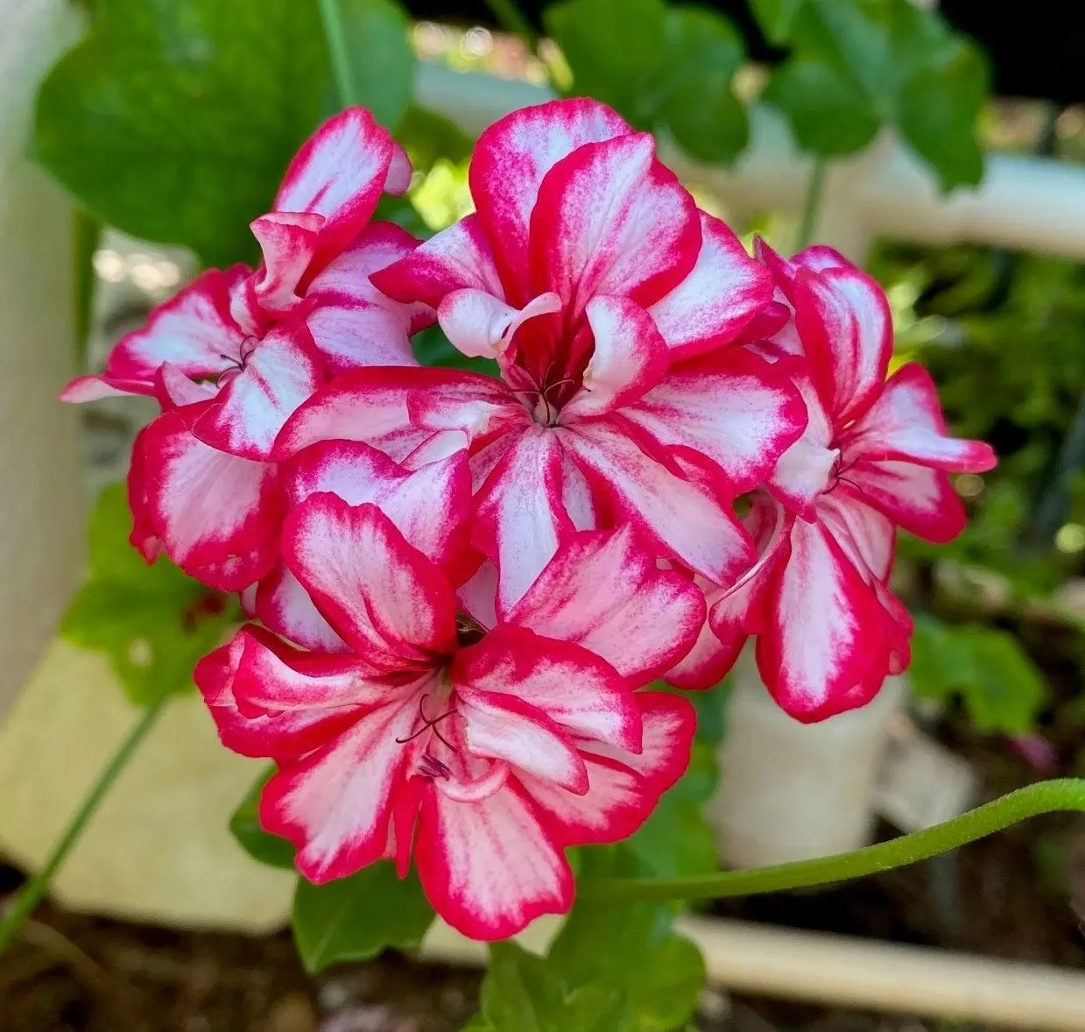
In this image, the depth of the pelargonium blossom located at x=580, y=351 is roughly one hundred sixty-eight millimetres.
Of pixel x=82, y=272 and pixel x=436, y=829, the one with the larger depth is pixel x=82, y=272.
Measured in 3D, the distance from pixel x=436, y=829 to the flower petal located at x=344, y=792 is ten millimetres.
